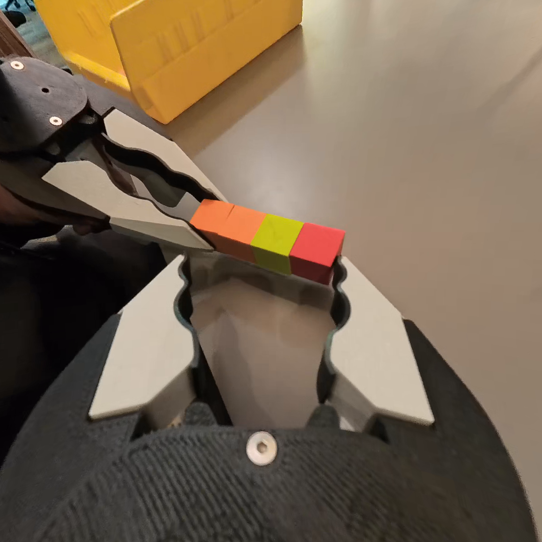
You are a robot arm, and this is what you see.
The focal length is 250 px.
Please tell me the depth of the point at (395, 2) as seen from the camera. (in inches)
Roughly 14.2 inches.
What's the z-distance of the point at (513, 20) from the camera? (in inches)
Roughly 11.5 inches.
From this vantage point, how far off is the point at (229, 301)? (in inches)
Roughly 7.4 inches.
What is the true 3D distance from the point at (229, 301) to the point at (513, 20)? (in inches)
Roughly 17.3 inches.
